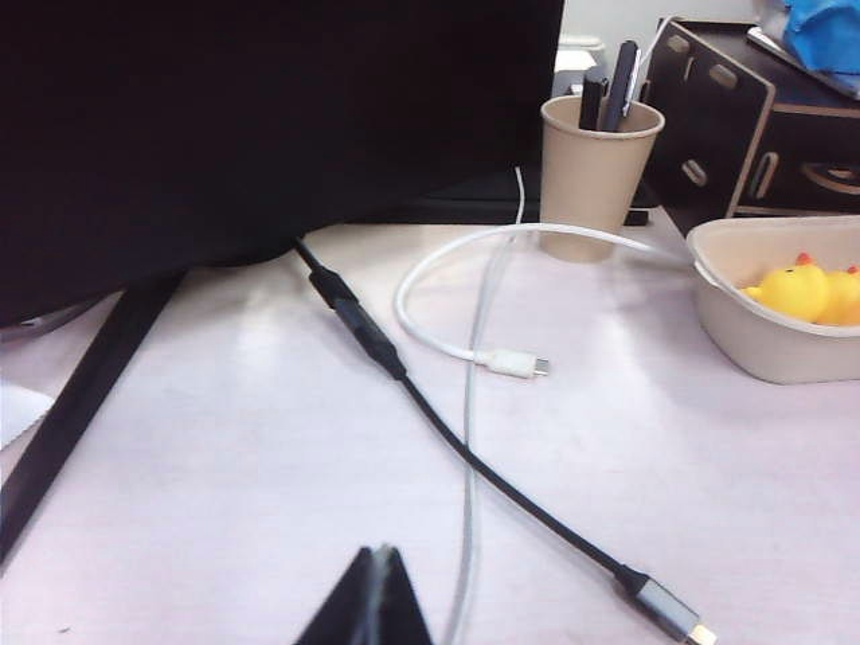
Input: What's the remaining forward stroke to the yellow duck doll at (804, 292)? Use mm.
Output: 238
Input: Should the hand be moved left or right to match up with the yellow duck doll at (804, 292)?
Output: right
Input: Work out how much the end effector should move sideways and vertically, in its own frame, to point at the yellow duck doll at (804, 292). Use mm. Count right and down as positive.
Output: [205, 67]
